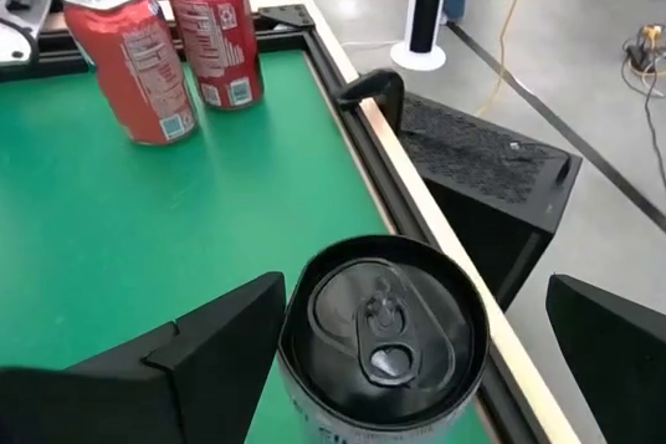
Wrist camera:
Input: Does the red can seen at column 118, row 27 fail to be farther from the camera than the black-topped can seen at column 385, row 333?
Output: No
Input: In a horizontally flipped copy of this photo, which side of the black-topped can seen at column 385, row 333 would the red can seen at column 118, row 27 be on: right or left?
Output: Right
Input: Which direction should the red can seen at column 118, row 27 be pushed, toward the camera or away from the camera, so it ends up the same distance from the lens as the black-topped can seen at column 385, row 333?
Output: Toward the camera
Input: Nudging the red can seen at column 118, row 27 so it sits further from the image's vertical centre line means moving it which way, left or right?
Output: Left
